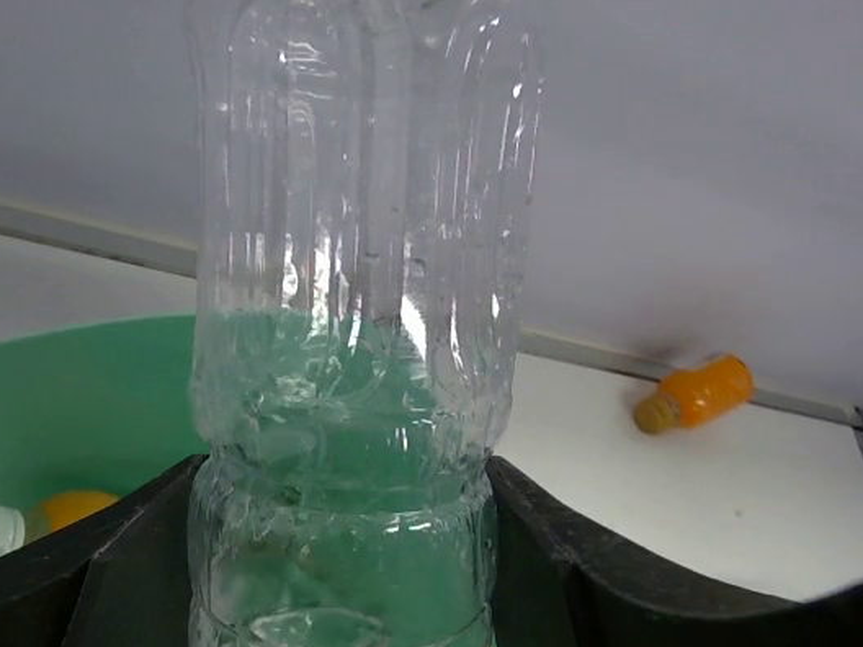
Camera-to-bottle @ column 687, row 397 range? Round it. 0.64 m
Give an estimate of the overall length of the bottle @ column 687, row 397. Round it. 0.12 m
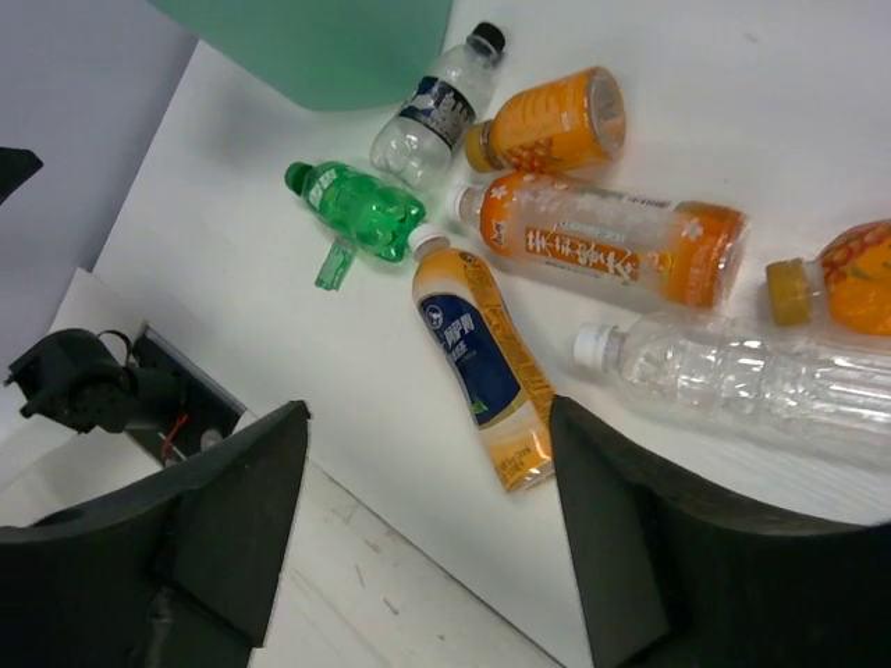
Camera-to-dark blue label @ column 455, row 323 range? Round it. 0.39 m
Give an estimate of the overall length of the orange bottle @ column 558, row 125. Round it. 0.12 m
